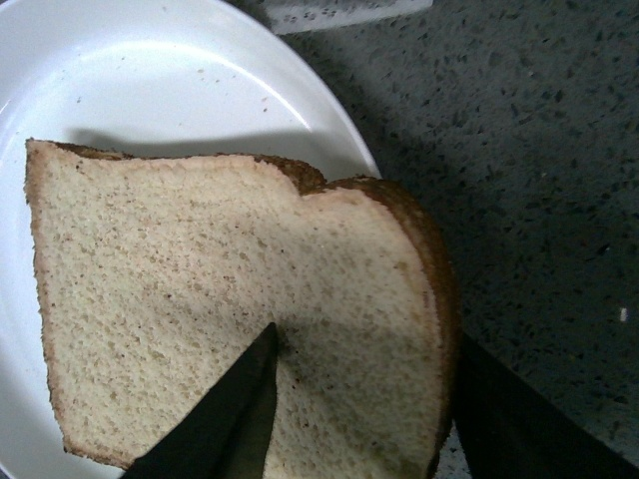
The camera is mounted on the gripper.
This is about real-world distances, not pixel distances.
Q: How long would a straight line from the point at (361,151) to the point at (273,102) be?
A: 3.7 cm.
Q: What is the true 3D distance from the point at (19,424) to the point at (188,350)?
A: 10.1 cm.
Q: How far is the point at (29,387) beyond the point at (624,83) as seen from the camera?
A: 6.8 cm.
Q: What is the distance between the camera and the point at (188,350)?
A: 11.6 cm.
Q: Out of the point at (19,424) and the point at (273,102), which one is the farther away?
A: The point at (19,424).
